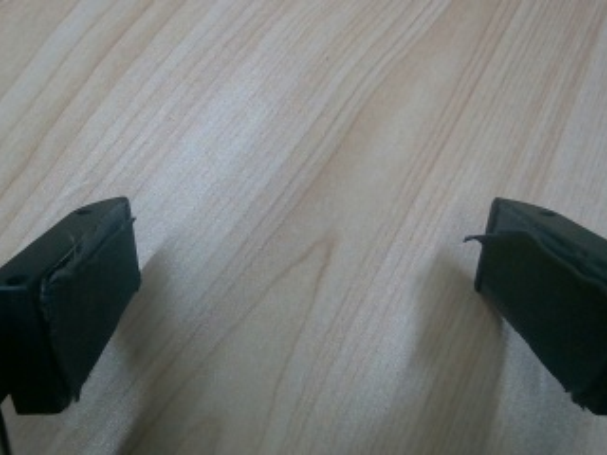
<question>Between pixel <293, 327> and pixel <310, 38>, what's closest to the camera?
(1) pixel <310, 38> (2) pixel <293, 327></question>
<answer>(2) pixel <293, 327></answer>
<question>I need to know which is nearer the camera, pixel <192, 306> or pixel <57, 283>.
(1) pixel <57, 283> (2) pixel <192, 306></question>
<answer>(1) pixel <57, 283></answer>
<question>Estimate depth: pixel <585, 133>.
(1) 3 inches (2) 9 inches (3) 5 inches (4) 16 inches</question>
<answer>(3) 5 inches</answer>
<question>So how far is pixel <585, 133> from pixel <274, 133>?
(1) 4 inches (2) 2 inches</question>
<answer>(1) 4 inches</answer>
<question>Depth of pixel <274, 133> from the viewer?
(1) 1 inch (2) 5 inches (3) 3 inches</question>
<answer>(2) 5 inches</answer>
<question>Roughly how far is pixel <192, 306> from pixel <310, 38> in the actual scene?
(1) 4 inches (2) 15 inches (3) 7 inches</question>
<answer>(1) 4 inches</answer>
